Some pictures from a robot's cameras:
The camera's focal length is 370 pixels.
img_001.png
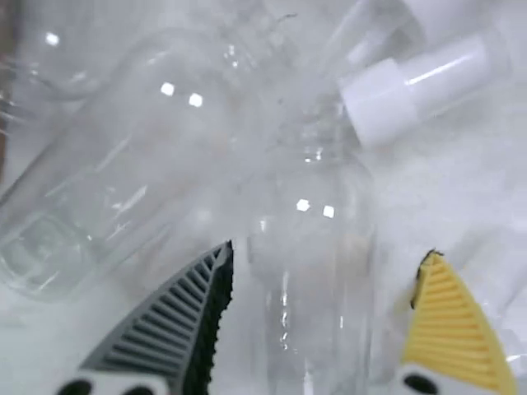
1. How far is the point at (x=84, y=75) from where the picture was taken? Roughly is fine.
I'd say 0.13 m.
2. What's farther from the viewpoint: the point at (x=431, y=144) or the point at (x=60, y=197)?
The point at (x=60, y=197) is further away.
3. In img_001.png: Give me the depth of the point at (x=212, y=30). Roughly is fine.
About 0.12 m from the camera.
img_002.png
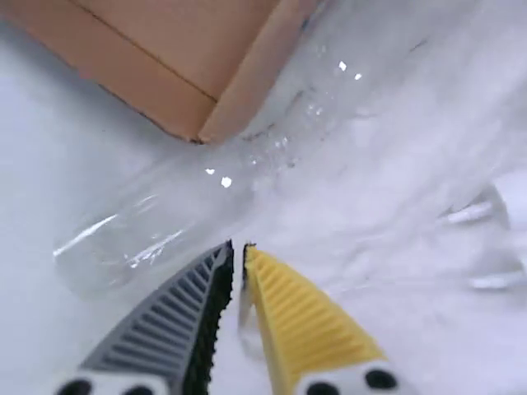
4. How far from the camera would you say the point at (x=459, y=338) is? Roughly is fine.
I'd say 0.17 m.
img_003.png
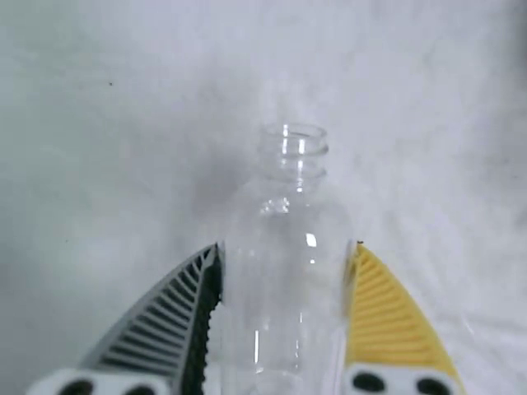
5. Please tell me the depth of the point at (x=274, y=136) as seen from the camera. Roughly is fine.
0.13 m.
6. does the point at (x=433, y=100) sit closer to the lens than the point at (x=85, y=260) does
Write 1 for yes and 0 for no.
1
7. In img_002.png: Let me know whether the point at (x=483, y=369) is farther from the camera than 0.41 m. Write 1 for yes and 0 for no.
0
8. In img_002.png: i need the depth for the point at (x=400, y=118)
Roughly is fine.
I'd say 0.15 m.
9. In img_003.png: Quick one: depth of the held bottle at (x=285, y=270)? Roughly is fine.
Maybe 0.14 m.
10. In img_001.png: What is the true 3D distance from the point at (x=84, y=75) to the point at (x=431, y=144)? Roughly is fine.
About 0.12 m, straight-line.
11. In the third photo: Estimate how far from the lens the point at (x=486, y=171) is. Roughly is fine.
It's 0.13 m away.
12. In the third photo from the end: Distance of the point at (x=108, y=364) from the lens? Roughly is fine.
Roughly 0.08 m.
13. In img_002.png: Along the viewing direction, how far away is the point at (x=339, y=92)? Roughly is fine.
The camera is 0.15 m from the point at (x=339, y=92).
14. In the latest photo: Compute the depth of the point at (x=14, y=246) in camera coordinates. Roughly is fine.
0.15 m, roughly.
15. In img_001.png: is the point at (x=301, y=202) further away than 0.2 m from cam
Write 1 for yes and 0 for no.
0
